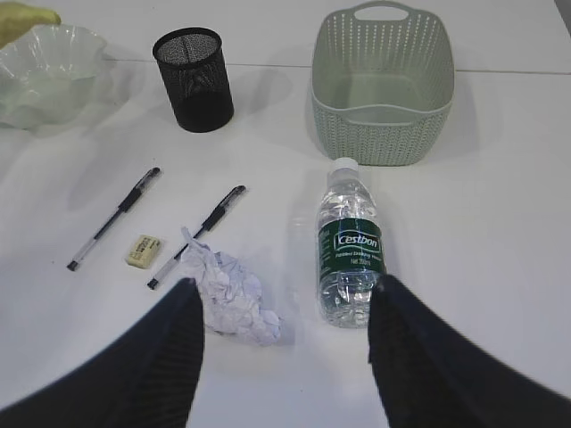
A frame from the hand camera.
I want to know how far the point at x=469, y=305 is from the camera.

0.401 m.

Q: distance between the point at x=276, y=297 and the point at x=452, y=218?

Just about 0.204 m.

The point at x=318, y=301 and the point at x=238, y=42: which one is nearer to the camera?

That's the point at x=318, y=301.

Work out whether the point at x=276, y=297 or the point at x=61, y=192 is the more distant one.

The farther one is the point at x=61, y=192.

